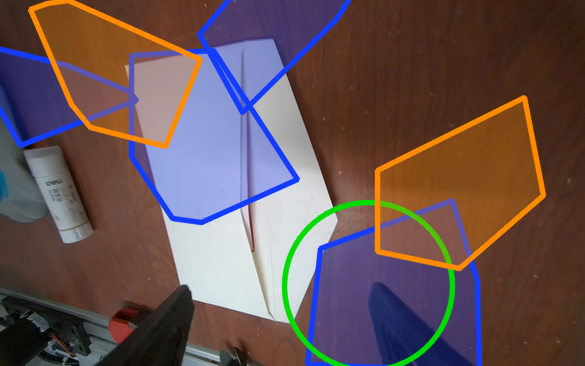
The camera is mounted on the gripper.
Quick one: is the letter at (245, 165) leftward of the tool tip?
yes

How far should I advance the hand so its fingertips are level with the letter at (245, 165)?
Moving straight along its axis, the tool tip reaches the level of the letter at (245, 165) after 9 centimetres.

